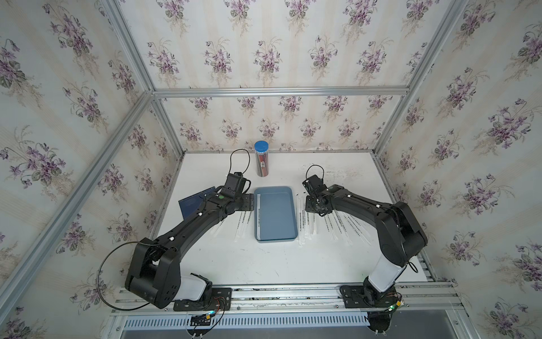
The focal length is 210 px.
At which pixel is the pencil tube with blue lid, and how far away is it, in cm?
(261, 147), 98.3 cm
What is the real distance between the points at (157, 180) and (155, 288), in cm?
71.0
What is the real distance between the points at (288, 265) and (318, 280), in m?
0.125
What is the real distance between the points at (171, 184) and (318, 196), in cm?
84.4
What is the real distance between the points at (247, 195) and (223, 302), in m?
0.388
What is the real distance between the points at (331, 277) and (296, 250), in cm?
16.4
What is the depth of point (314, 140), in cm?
123.2
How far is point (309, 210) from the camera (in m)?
0.847
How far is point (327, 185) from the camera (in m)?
1.086
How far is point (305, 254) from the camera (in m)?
0.862
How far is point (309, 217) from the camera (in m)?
0.958
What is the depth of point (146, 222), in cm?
94.2
